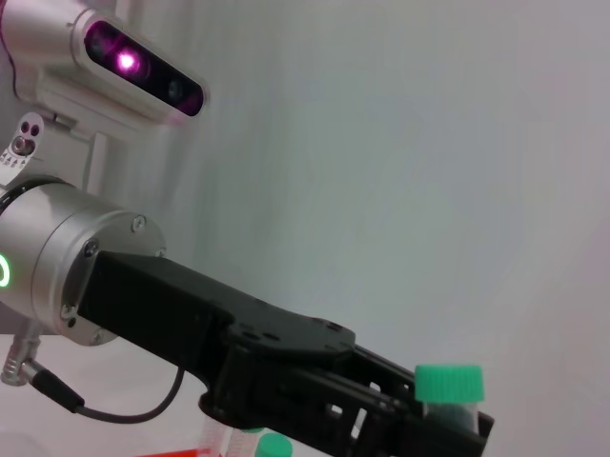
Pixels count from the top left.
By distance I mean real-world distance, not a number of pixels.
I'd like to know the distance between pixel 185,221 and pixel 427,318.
548 millimeters
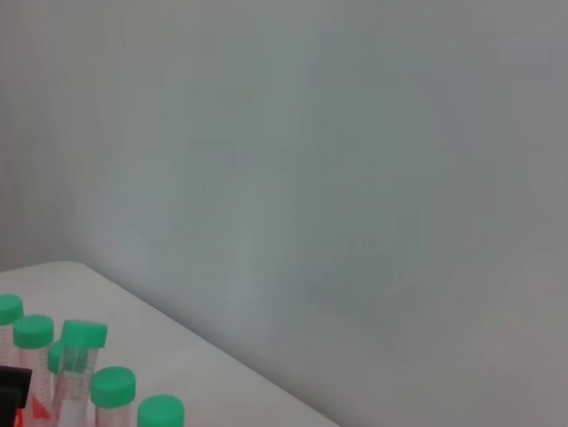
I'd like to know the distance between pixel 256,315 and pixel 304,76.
201 millimeters
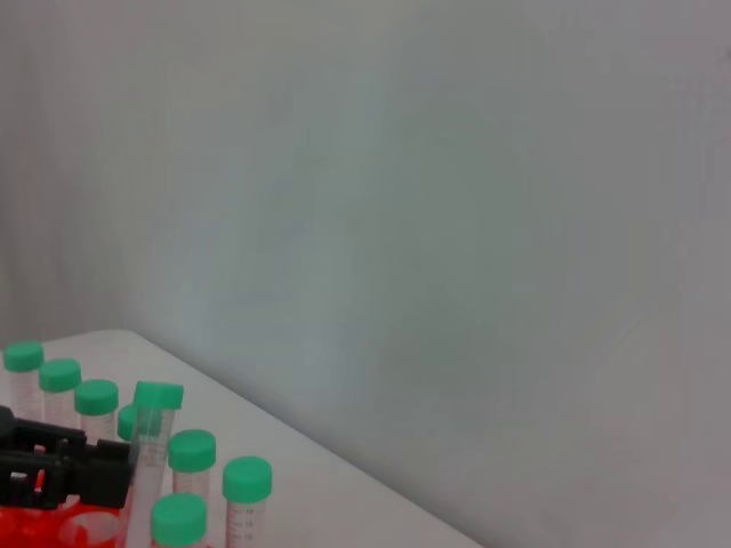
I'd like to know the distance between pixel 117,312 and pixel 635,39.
550 millimeters
